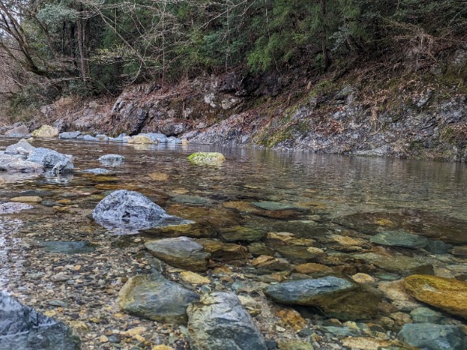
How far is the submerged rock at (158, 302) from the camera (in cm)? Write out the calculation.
Edge pixels: (126, 281), (197, 301)
Actual size ≈ 28.3 cm
Size in the image = √((197 − 126)² + (301 − 281)²) = 74 px
Focal length ≈ 360 px
Depth = focal length × actual size / size in the image = 360 × 28.3 / 74 = 137.7 cm
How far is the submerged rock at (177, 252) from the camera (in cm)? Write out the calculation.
Edge pixels: (145, 242), (209, 260)
Actual size ≈ 35.0 cm
Size in the image = √((209 − 145)² + (260 − 242)²) = 66 px
Depth = focal length × actual size / size in the image = 360 × 35.0 / 66 = 190.9 cm
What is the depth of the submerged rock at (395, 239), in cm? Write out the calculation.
Edge pixels: (371, 236), (428, 242)
Actual size ≈ 35.5 cm
Size in the image = √((428 − 371)² + (242 − 236)²) = 57 px
Depth = focal length × actual size / size in the image = 360 × 35.5 / 57 = 224.2 cm
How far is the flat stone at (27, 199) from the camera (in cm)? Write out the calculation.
Edge pixels: (10, 199), (42, 199)
Actual size ≈ 27.3 cm
Size in the image = 42 − 10 = 32 px
Depth = focal length × actual size / size in the image = 360 × 27.3 / 32 = 307.1 cm
